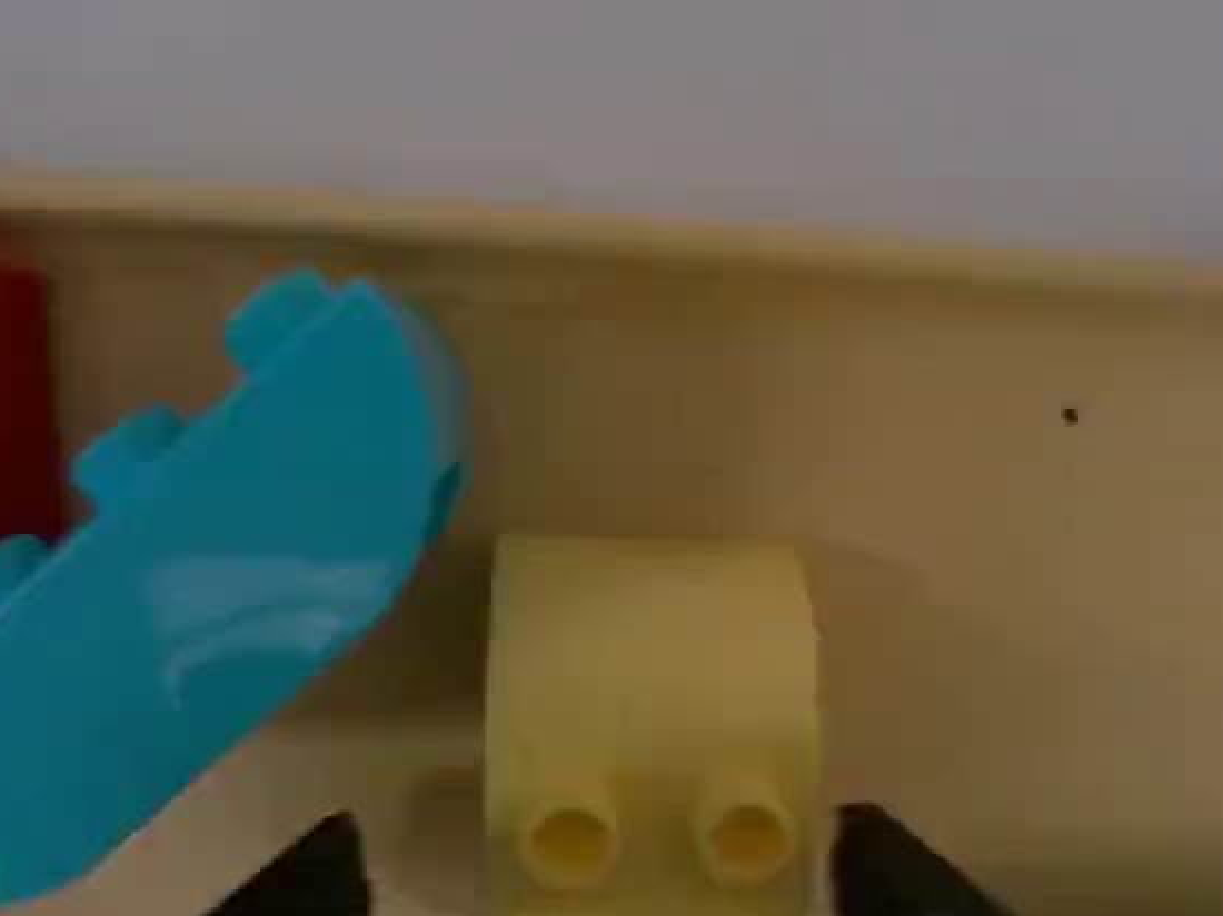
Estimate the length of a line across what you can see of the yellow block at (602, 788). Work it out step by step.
True size: about 3.2 cm
Opposite edges: (483, 788), (821, 788)
Size in pixels = 821 - 483 = 338 px
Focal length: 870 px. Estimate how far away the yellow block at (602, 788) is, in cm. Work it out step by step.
Depth = focal length * true size / size in pixels = 870 * 3.2 / 338 = 8.2 cm
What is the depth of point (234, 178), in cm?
9.1
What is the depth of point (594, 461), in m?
0.098
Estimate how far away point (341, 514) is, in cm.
6.4
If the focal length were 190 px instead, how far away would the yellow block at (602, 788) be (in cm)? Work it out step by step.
Depth = focal length * true size / size in pixels = 190 * 3.2 / 338 = 1.8 cm
